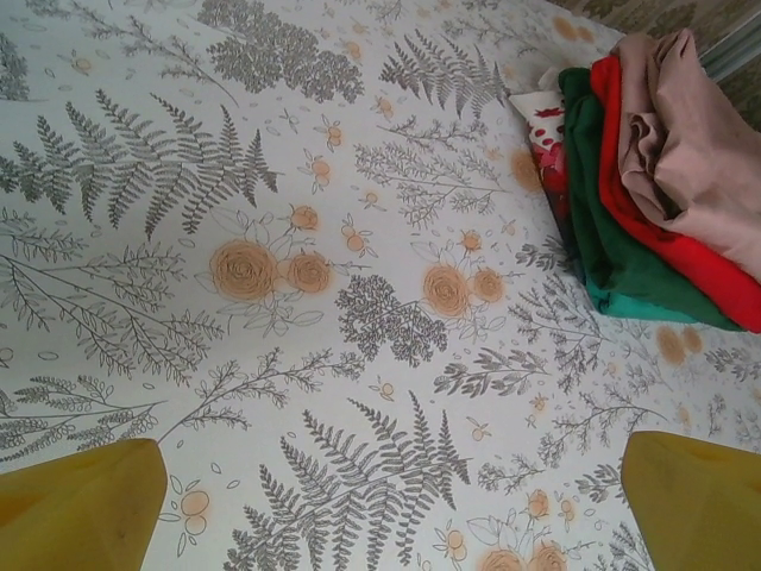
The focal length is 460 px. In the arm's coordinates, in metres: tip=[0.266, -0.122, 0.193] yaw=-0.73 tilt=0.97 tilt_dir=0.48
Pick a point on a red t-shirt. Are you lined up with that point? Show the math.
Red t-shirt: at (733, 290)
Spot straight below the gripper: (235, 481)
Error right in the image ≈ 0.366 m
Error up in the image ≈ 0.142 m
Image right, in the arm's axes = (cos(yaw), sin(yaw)) = (cos(-0.73), sin(-0.73)) = (0.745, -0.667)
Image up, in the arm's axes = (-sin(yaw), cos(yaw)) = (0.667, 0.745)
Move = error right × image right + error up × image up = 0.366 × (0.745, -0.667) + 0.142 × (0.667, 0.745) = (0.367, -0.138) m
Target = tip + move = (0.266, -0.122) + (0.367, -0.138) = (0.633, -0.260) m
Distance to move = √(0.367² + (-0.138)²) = 0.392 m
Lined up (within 0.02 m)? 0.392 ≥ 0.02, so no
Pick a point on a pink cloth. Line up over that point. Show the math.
Pink cloth: at (687, 151)
Spot straight below the gripper: (235, 481)
Error right in the image ≈ 0.279 m
Error up in the image ≈ 0.223 m
Image right, in the arm's axes = (cos(yaw), sin(yaw)) = (cos(-0.73), sin(-0.73)) = (0.745, -0.667)
Image up, in the arm's axes = (-sin(yaw), cos(yaw)) = (0.667, 0.745)
Move = error right × image right + error up × image up = 0.279 × (0.745, -0.667) + 0.223 × (0.667, 0.745) = (0.357, -0.020) m
Target = tip + move = (0.266, -0.122) + (0.357, -0.020) = (0.623, -0.142) m
Distance to move = √(0.357² + (-0.020)²) = 0.358 m
Lined up already (within 0.02 m)? 0.358 ≥ 0.02, so no
